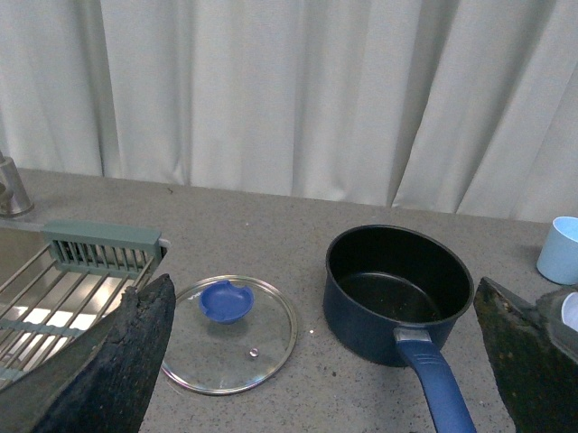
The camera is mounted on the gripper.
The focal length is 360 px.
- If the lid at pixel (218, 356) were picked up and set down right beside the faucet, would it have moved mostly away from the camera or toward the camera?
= away from the camera
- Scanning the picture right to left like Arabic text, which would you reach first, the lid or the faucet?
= the lid
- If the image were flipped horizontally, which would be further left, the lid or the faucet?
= the lid
